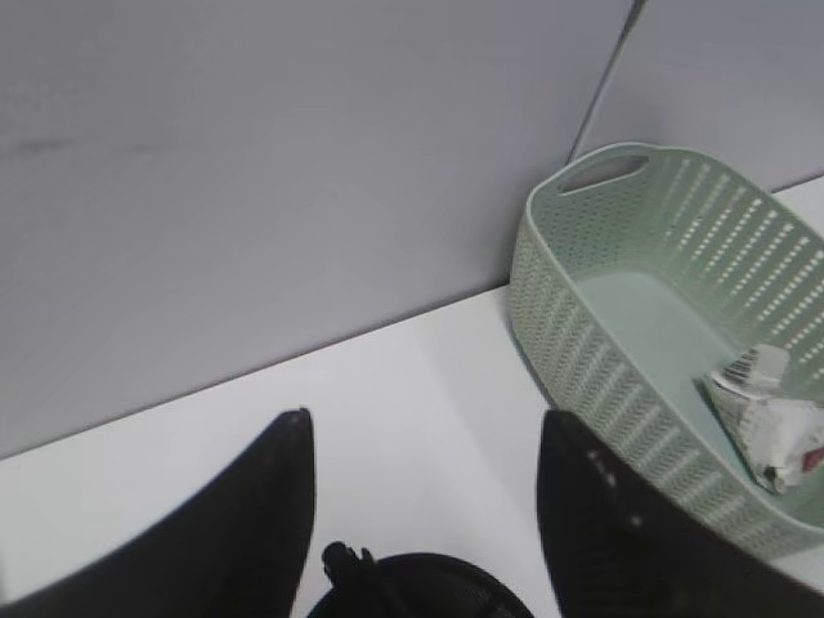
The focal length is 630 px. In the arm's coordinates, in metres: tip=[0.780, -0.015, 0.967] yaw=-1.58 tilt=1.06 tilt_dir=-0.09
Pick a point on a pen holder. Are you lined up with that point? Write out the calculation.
Pen holder: pixel (425, 594)
Where the gripper would land if lowered vertically: (376, 589)
Gap right in the picture ≈ 0.016 m
Gap up in the picture ≈ 0.002 m
Picture right, in the arm's axes = (cos(yaw), sin(yaw)) = (cos(-1.58), sin(-1.58)) = (-0.009, -1.000)
Picture up, in the arm's axes = (-sin(yaw), cos(yaw)) = (1.000, -0.009)
Move = gap right × picture right + gap up × picture up = 0.016 × (-0.009, -1.000) + 0.002 × (1.000, -0.009) = (0.002, -0.016) m
Target = tip + move = (0.780, -0.015) + (0.002, -0.016) = (0.782, -0.031) m
Distance to move = √(0.002² + (-0.016)²) = 0.016 m
Lined up (within 0.02 m)? 0.016 < 0.02, so yes
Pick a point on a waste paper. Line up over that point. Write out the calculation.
Waste paper: pixel (766, 412)
Where the gripper would land if lowered vertically: (376, 589)
Gap right in the picture ≈ 0.205 m
Gap up in the picture ≈ 0.111 m
Picture right, in the arm's axes = (cos(yaw), sin(yaw)) = (cos(-1.58), sin(-1.58)) = (-0.009, -1.000)
Picture up, in the arm's axes = (-sin(yaw), cos(yaw)) = (1.000, -0.009)
Move = gap right × picture right + gap up × picture up = 0.205 × (-0.009, -1.000) + 0.111 × (1.000, -0.009) = (0.109, -0.206) m
Target = tip + move = (0.780, -0.015) + (0.109, -0.206) = (0.889, -0.221) m
Distance to move = √(0.109² + (-0.206)²) = 0.233 m
Lined up before the move (within 0.02 m)? 0.233 ≥ 0.02, so no
